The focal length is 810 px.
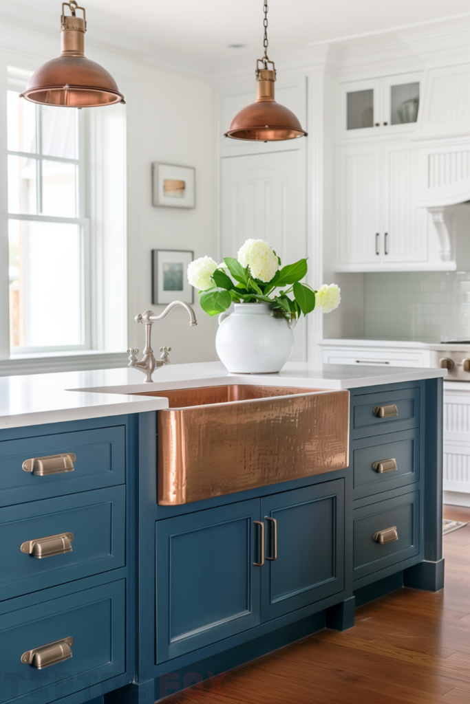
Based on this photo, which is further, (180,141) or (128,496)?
(180,141)

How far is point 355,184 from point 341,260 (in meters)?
0.53

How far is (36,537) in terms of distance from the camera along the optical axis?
195cm

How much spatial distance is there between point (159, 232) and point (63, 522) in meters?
3.89

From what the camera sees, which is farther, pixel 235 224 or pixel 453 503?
pixel 235 224

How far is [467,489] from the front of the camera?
4867 mm

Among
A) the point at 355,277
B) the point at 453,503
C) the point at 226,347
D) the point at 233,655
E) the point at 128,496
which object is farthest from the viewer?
the point at 355,277

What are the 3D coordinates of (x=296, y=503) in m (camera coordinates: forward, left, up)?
(2.69, -0.21, -0.50)

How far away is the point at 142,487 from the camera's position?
2.20 meters

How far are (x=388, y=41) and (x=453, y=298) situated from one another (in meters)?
1.75

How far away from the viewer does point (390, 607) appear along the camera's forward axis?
3191 mm

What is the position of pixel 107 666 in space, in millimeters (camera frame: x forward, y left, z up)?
(2125, 334, -826)

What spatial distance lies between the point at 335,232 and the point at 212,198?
3.34ft

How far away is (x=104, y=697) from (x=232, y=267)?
1571 millimetres

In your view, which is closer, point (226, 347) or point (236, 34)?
point (226, 347)

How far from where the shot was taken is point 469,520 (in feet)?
15.0

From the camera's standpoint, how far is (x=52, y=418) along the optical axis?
1.97 meters

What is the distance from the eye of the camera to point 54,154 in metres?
5.26

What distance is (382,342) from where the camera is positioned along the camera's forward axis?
5301 mm

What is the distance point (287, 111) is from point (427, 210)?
7.43 feet

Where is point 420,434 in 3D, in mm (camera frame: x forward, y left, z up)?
(3354, -766, -340)

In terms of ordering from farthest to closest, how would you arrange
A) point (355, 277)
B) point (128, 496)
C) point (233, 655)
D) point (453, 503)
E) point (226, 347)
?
point (355, 277), point (453, 503), point (226, 347), point (233, 655), point (128, 496)

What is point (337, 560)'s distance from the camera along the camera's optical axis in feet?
9.45
